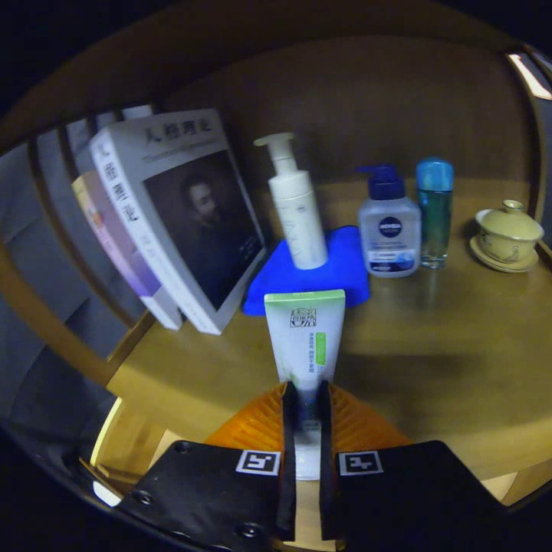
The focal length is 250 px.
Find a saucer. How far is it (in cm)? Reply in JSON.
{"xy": [505, 267], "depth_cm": 22.1}
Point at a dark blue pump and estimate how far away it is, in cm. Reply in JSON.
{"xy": [390, 230], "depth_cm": 22.8}
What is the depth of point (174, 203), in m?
0.20
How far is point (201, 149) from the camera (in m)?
0.22
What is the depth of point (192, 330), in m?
0.28
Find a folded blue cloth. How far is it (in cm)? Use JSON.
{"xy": [344, 276], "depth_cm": 26.4}
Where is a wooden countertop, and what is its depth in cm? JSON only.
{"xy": [466, 360], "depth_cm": 17.3}
